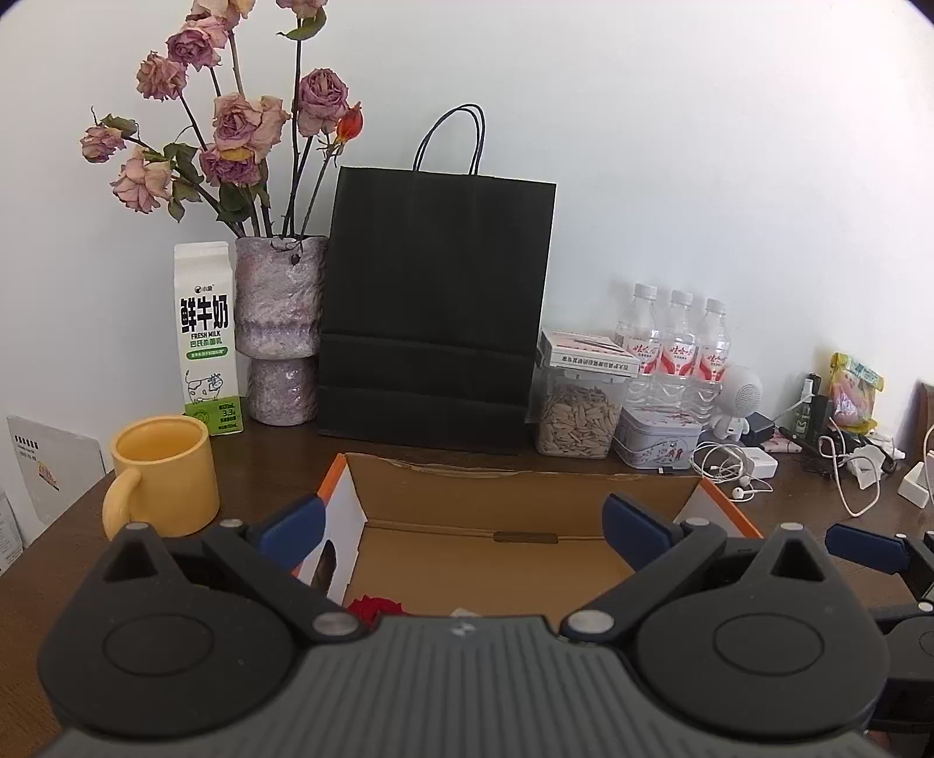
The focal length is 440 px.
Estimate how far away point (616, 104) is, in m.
0.51
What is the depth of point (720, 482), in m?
0.49
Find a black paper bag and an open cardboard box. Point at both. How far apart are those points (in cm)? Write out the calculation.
Black paper bag: at (435, 304), depth ≈ 48.9 cm
Open cardboard box: at (526, 508), depth ≈ 36.3 cm
Difference in the image plane ≈ 21.7 cm
Depth difference = 48.9 - 36.3 = 12.6 cm
Straight-line distance = sqrt(difference in the image plane^2 + depth difference^2) = sqrt(21.7^2 + 12.6^2) = 25.1 cm
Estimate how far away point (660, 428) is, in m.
0.51
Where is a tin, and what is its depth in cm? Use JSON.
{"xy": [657, 438], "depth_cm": 51.5}
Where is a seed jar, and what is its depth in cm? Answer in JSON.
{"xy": [578, 420], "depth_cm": 52.3}
